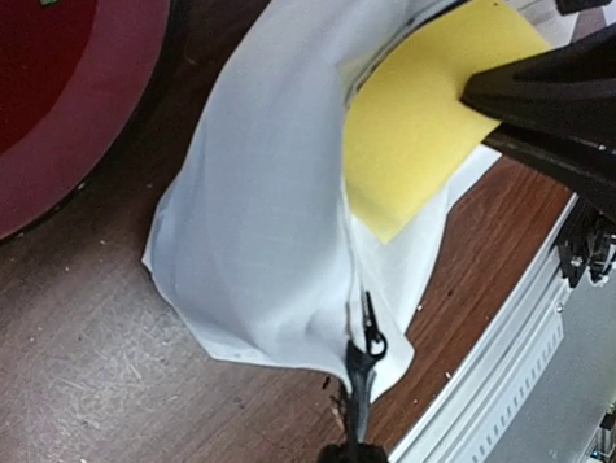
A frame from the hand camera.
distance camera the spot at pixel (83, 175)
approximately 120 millimetres
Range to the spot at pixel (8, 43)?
approximately 110 millimetres
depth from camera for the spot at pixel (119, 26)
approximately 124 millimetres
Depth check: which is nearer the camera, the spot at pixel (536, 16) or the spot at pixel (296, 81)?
the spot at pixel (296, 81)
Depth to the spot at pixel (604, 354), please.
approximately 505 millimetres
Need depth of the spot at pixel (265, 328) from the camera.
approximately 84 millimetres
